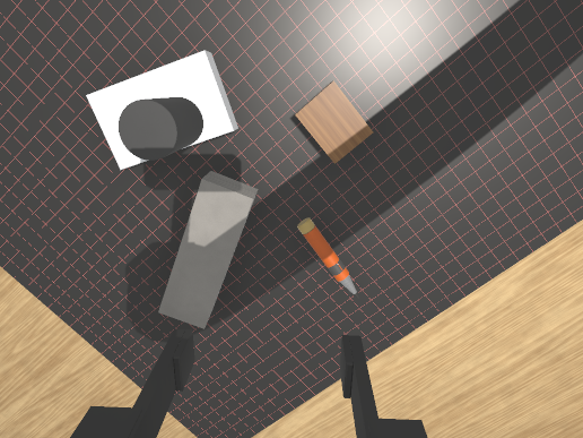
> Is pixel <525, 323> farther from the camera than the block at pixel <333, 122>, or is it the other way around?
pixel <525, 323>
> In the actual world, the box at pixel <162, 83> is how far from pixel <464, 183>?
29.6 centimeters
> How far away from the viewer does pixel <310, 87> sit?
38.1 centimeters
